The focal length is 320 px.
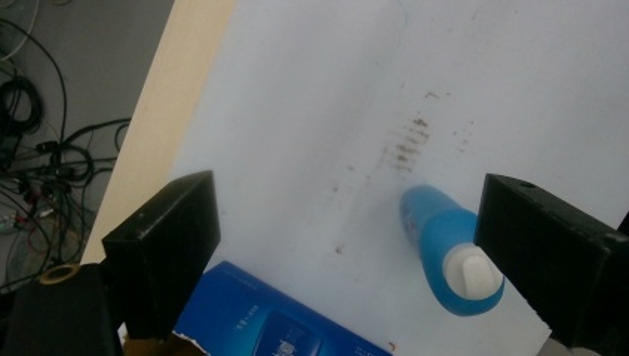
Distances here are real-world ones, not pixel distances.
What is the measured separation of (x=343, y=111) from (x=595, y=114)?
0.880 ft

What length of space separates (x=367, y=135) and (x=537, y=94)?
0.617ft

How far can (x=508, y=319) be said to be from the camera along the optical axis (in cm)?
37.0

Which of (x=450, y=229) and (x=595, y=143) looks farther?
(x=595, y=143)

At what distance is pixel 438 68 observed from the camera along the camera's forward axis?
0.362 m

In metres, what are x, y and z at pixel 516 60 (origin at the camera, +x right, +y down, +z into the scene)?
(0.220, -0.129, 0.348)

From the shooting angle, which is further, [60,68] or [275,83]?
[60,68]

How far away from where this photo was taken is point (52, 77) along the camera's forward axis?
4.218 feet

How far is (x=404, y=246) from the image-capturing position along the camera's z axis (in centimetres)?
38.3

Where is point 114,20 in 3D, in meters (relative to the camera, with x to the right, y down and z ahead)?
(-0.759, -0.602, 1.213)

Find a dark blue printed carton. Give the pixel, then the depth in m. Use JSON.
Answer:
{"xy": [275, 324], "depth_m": 0.343}

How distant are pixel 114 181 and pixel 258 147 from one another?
0.217m

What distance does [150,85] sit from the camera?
42.4 cm

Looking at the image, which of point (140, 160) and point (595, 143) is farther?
point (140, 160)

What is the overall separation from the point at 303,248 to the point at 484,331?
0.235 m

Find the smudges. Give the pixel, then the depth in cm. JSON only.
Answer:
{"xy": [407, 146], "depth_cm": 37.4}

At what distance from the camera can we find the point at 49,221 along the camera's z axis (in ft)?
4.394

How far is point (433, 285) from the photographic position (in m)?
0.223

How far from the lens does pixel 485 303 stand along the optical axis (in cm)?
20.4
